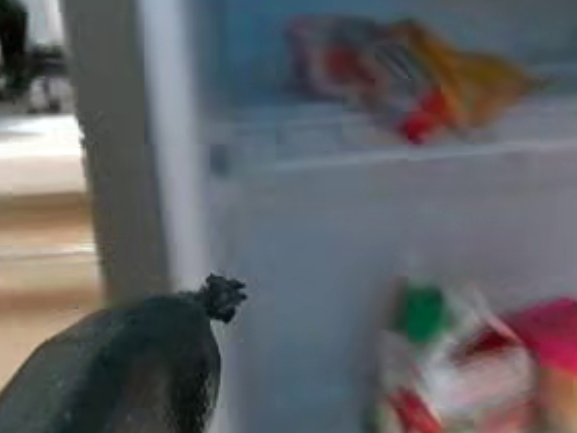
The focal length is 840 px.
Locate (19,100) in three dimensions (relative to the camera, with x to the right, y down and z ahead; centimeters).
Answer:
(-25.0, -10.9, 83.9)

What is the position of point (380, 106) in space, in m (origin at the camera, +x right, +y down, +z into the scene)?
(0.048, -0.058, 0.444)

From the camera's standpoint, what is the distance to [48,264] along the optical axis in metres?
0.72

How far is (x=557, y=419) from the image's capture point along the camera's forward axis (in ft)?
1.39

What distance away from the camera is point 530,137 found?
401mm

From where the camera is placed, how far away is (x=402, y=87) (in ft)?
1.43

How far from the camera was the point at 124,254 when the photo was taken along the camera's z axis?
0.928ft

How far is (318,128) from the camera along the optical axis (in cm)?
44.3

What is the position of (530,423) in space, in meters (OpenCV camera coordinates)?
(0.132, 0.114, 0.444)

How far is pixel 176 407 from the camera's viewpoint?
0.294 ft

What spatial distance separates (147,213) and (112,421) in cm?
21.1

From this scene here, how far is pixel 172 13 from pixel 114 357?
20.7 centimetres

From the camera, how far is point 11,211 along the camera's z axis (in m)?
0.71

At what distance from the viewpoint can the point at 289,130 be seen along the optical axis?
449mm
